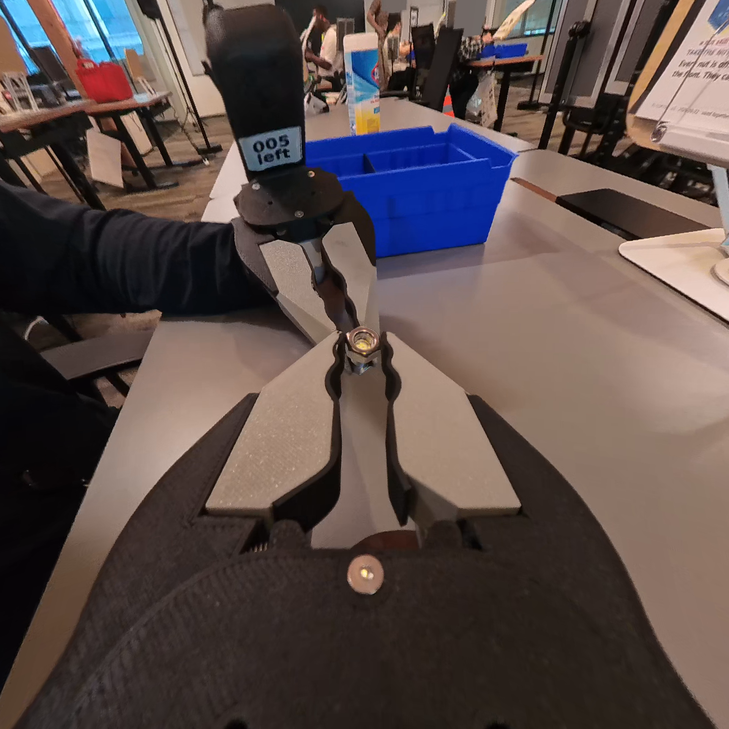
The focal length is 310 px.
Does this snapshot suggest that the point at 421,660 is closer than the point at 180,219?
Yes

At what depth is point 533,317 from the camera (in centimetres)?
30.2

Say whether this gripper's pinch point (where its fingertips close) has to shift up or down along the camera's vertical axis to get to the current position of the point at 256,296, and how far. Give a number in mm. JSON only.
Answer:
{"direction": "up", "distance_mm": 61}

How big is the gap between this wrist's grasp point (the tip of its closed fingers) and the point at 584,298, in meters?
0.28

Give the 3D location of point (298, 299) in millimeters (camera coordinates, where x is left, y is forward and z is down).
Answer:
(39, 182, -39)

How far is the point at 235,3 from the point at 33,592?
23.323 feet

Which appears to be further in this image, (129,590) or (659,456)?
(659,456)

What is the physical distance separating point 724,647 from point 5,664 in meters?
0.46

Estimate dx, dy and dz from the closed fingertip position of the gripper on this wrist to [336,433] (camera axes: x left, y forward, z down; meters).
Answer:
(0.007, -0.071, 0.033)

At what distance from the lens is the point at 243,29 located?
0.14m

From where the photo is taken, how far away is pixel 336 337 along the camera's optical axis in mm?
126

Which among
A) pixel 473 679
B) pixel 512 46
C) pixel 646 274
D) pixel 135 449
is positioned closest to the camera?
pixel 473 679

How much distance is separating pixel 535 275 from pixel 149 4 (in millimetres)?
6217

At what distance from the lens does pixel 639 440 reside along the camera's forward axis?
20.6 centimetres

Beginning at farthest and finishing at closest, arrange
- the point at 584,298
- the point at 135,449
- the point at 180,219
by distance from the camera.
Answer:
the point at 180,219 > the point at 584,298 > the point at 135,449

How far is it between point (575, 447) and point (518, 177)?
0.58 m

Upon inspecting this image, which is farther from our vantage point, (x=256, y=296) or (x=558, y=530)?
(x=256, y=296)

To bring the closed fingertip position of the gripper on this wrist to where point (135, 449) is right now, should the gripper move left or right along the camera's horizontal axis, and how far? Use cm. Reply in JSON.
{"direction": "left", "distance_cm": 17.4}

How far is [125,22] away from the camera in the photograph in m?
4.36

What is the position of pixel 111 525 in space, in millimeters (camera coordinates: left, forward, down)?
(161, 195, 103)

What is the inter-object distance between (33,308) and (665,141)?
0.66m

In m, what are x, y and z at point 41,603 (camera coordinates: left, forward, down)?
(0.178, 0.168, 0.132)

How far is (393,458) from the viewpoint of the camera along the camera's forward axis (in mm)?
74

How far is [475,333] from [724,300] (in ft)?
0.77

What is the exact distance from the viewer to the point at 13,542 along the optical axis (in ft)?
0.80

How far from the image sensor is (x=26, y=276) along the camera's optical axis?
319mm

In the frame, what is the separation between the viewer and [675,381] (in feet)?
0.78
